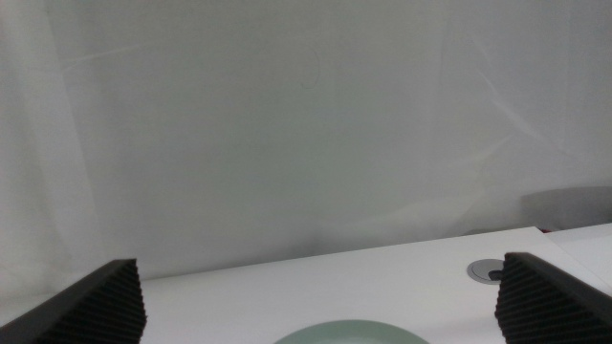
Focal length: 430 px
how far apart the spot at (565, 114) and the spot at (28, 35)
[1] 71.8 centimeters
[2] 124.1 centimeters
1
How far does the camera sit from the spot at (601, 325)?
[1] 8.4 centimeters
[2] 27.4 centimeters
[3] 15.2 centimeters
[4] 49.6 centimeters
1
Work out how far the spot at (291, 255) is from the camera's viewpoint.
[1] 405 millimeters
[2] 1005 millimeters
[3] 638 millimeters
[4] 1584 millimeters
3
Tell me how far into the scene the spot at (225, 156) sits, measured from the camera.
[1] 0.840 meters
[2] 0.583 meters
2
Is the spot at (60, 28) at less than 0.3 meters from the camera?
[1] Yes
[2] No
2
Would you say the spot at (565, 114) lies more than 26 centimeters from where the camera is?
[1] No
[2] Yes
2
